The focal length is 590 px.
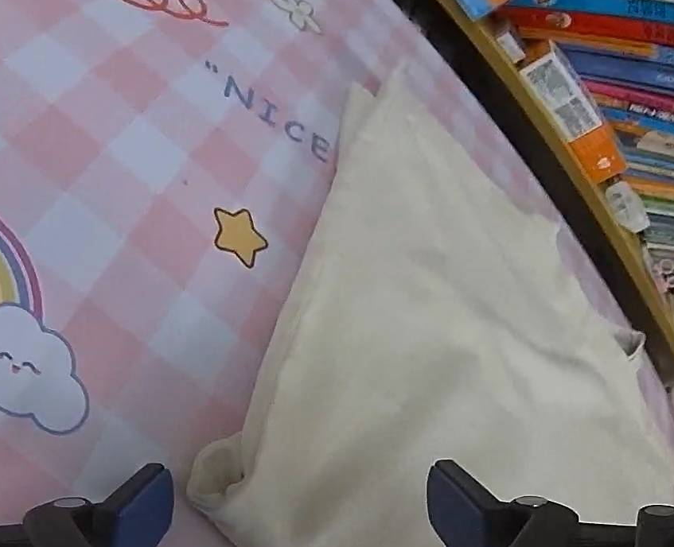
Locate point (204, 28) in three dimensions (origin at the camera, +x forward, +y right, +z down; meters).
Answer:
(0.252, -0.059, -0.114)

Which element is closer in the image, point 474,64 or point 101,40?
point 101,40

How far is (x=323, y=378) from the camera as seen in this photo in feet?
0.688

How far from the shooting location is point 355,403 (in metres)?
0.216

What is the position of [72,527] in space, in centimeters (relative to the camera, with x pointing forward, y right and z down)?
(8.4, -4.3, 4.1)

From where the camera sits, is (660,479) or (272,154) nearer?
(272,154)

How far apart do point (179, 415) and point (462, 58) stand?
1.583 feet

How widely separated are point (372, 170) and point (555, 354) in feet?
0.614

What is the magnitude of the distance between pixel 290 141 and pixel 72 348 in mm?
148

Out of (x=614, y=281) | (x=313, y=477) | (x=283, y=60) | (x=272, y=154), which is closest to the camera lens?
(x=313, y=477)

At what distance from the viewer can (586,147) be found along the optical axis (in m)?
0.534

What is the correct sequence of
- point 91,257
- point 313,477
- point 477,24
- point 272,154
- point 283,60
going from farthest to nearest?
1. point 477,24
2. point 283,60
3. point 272,154
4. point 313,477
5. point 91,257

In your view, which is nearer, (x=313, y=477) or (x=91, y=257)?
(x=91, y=257)

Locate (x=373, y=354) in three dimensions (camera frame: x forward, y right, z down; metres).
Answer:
(0.238, 0.015, 0.033)

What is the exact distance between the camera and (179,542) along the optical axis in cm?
14.5

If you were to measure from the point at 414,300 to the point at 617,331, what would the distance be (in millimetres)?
298

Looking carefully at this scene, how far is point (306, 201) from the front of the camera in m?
0.250

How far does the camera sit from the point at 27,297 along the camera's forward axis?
0.142 metres

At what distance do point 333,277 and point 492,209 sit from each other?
198 mm

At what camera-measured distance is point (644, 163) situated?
1.911 ft

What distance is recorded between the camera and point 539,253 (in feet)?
1.418

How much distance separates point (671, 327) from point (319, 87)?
526 mm

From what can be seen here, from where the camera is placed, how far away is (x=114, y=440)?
143mm
